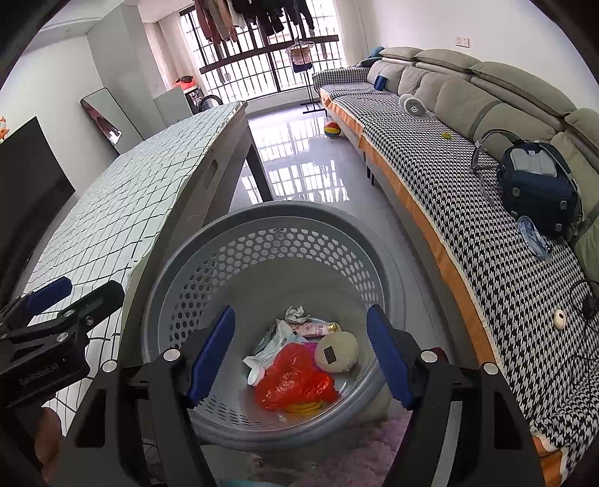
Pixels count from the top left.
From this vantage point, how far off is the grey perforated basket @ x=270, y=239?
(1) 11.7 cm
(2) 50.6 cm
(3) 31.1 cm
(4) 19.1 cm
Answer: 3
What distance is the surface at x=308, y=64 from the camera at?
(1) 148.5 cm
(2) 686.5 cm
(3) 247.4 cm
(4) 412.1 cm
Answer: 3
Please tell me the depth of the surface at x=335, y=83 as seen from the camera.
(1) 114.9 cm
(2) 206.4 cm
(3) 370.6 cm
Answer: 2
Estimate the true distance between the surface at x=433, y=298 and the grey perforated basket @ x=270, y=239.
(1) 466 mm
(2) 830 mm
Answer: 2
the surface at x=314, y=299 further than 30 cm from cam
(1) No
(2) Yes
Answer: 2
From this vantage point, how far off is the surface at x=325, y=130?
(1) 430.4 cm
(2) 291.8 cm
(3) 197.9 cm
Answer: 3
